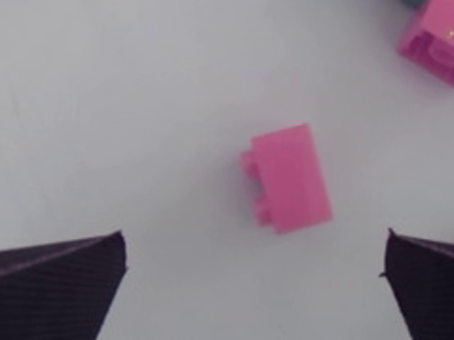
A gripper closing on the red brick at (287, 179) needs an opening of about 2.0cm.
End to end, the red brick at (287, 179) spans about 3.1cm.
